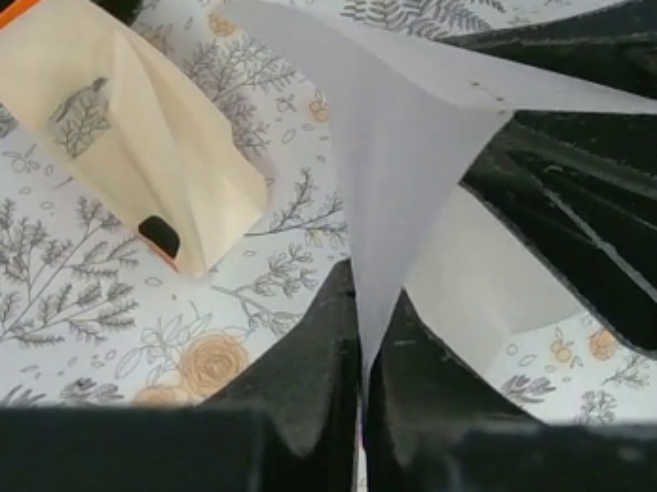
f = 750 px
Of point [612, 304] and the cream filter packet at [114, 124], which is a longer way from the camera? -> cream filter packet at [114, 124]
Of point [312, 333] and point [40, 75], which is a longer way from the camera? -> point [40, 75]
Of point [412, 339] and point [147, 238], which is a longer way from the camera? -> point [147, 238]
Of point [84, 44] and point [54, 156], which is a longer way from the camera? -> point [54, 156]
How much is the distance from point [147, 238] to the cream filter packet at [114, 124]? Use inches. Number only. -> 2.9
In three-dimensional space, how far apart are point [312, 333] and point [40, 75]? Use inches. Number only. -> 12.9
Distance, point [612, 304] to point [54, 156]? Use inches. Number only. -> 14.4
